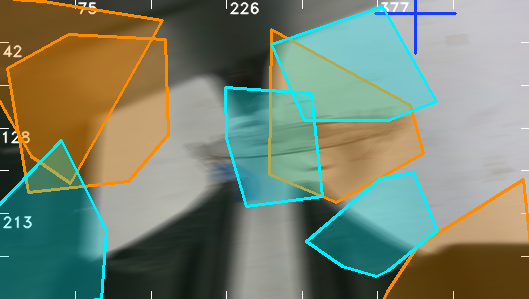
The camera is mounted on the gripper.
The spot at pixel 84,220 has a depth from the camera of 32.3 cm.
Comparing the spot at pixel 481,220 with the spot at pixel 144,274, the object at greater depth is the spot at pixel 481,220.
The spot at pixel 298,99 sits 33.0 cm from the camera.
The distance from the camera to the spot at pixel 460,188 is 28.9 cm.
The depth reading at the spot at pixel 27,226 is 32.7 cm.
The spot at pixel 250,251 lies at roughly 29.7 cm from the camera.
